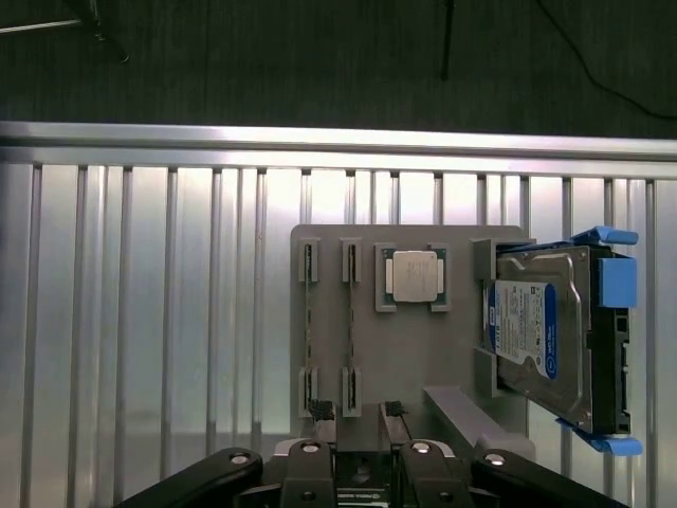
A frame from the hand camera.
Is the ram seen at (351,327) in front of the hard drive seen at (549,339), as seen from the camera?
No

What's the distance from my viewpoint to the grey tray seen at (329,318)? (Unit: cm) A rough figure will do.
36

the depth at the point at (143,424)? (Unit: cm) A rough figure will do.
36

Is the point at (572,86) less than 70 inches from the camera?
Yes

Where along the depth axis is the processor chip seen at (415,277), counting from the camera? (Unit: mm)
353

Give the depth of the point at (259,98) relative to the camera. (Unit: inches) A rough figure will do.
48

